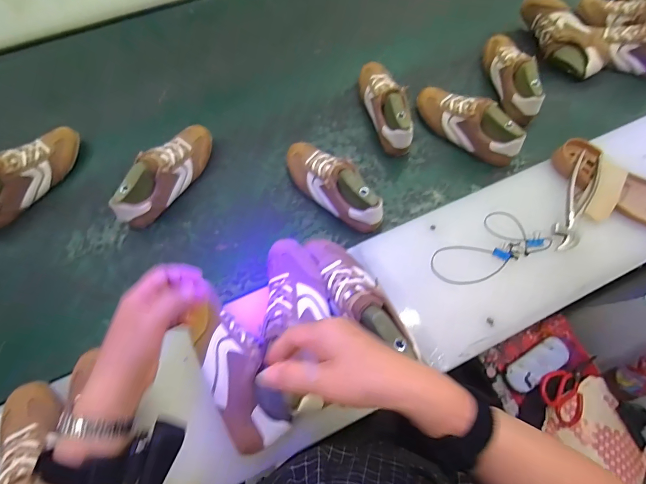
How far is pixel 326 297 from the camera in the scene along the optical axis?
0.514 metres

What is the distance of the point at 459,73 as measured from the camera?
2.808 ft

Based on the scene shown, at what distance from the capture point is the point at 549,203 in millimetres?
634

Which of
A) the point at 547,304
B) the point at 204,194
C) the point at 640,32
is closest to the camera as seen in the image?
the point at 547,304

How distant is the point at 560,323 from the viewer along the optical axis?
2.746ft

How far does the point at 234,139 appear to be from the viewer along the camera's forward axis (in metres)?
0.758

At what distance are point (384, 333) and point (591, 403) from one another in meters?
0.608

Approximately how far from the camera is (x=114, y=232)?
0.669 meters

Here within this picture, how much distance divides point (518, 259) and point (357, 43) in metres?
0.677

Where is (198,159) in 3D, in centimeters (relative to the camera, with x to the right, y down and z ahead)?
(-26.0, -17.1, 71.0)

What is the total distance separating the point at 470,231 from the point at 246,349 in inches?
17.01

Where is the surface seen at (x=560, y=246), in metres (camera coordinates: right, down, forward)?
(0.431, 0.008, 0.618)

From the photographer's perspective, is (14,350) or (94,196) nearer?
(14,350)

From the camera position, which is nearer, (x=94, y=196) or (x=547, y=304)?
(x=547, y=304)

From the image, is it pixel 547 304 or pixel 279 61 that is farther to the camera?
pixel 279 61

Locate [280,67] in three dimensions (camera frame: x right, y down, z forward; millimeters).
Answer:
(-106, -435, 851)

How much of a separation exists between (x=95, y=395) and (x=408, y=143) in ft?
2.181

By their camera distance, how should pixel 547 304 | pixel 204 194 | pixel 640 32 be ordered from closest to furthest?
pixel 547 304 < pixel 204 194 < pixel 640 32

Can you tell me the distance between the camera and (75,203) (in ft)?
2.273

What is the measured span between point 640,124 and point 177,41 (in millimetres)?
1077

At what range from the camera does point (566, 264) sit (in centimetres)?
59.5

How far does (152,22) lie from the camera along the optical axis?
879 millimetres

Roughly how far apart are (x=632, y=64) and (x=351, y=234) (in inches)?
32.88
